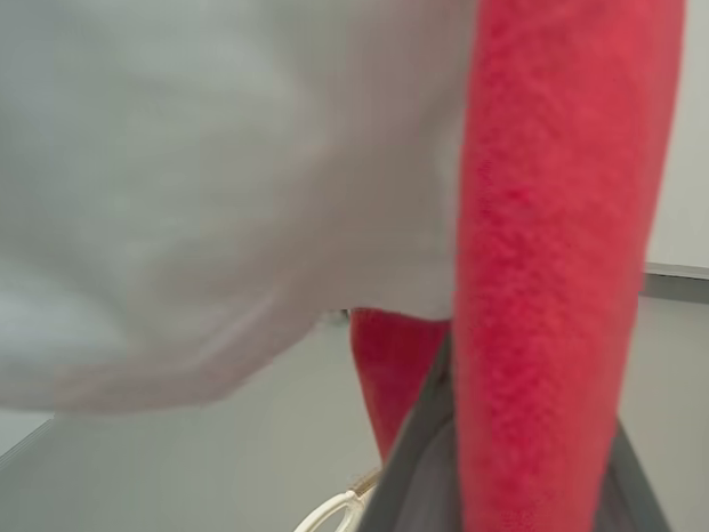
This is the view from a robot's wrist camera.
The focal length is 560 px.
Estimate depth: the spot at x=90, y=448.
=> around 90.6 centimeters
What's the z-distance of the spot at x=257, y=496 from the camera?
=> around 73.3 centimeters
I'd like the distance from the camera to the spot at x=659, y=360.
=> around 70.7 centimeters
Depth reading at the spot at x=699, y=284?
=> around 80.5 centimeters
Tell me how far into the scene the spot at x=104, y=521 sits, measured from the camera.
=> around 77.6 centimeters
